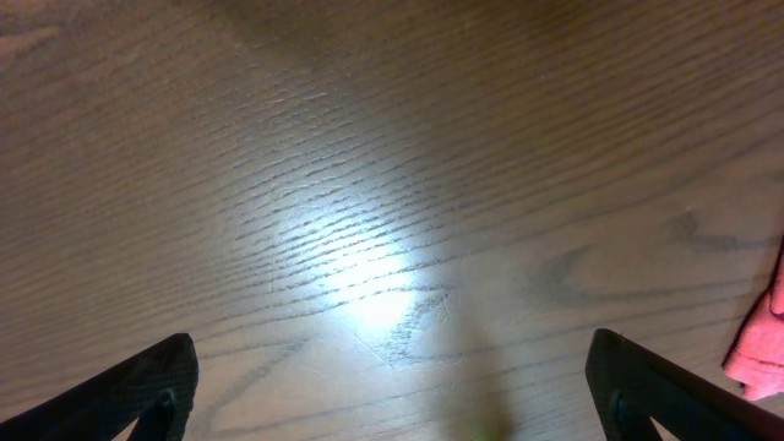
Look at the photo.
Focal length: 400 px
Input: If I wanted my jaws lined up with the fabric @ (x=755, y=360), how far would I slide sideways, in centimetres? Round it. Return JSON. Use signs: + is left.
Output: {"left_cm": -22}
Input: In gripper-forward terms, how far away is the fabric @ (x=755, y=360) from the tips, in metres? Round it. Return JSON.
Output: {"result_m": 0.11}
